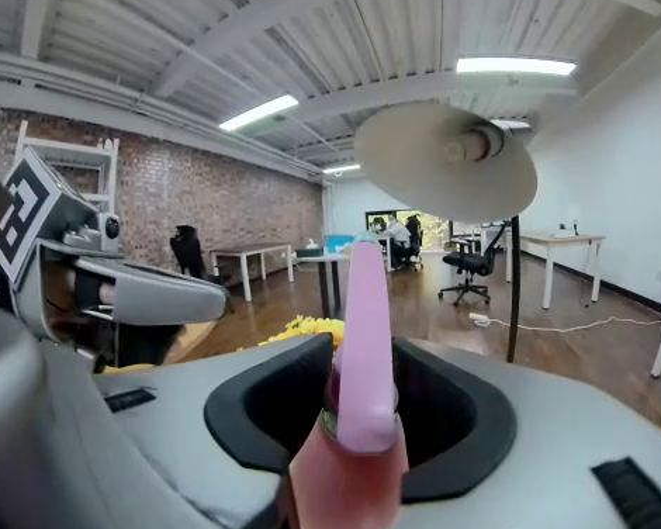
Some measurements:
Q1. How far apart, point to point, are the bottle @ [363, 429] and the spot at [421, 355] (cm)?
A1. ~3.4 centimeters

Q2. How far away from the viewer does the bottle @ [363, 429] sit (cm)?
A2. ~6.7 centimeters

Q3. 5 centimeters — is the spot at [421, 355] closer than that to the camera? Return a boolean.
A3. false

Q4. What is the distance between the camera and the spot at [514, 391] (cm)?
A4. ~4.3 centimeters

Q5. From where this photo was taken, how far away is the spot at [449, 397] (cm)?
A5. ~5.6 centimeters

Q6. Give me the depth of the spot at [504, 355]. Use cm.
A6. ~183.6 centimeters

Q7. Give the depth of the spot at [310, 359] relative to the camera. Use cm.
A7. ~8.8 centimeters

